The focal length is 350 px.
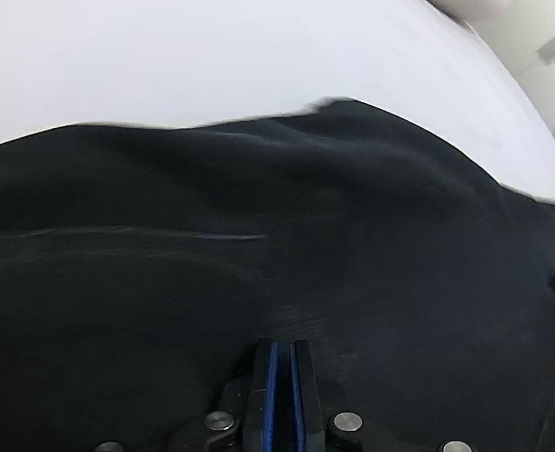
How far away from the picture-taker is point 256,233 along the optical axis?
0.457 feet

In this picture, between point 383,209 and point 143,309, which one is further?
point 383,209

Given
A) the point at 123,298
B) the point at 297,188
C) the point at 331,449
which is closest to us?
the point at 331,449

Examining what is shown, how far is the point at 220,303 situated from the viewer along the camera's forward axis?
0.389 ft

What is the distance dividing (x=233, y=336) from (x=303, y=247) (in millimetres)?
51

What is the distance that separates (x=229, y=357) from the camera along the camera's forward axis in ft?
0.359

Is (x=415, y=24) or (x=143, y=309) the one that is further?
(x=415, y=24)

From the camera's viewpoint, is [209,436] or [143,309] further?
[143,309]

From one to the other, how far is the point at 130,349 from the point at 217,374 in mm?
28

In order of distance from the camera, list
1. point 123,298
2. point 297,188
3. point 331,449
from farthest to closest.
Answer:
point 297,188 > point 123,298 > point 331,449

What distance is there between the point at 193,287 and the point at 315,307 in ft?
0.169

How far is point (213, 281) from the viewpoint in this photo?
0.121m

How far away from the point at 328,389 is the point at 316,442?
2.5 centimetres

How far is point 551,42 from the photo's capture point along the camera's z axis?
1676mm

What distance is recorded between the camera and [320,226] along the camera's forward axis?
0.158m

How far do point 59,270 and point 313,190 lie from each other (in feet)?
0.368

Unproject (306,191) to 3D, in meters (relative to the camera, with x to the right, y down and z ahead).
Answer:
(0.013, -0.016, 0.160)

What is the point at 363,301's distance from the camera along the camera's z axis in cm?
15.3

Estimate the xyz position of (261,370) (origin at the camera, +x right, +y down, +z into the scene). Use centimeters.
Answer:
(-0.5, 4.2, 9.8)

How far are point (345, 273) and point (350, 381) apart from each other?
0.048 meters

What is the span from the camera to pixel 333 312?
143 millimetres

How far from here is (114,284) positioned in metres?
0.101

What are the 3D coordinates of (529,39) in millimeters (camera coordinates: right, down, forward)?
(1758, -1380, 1788)
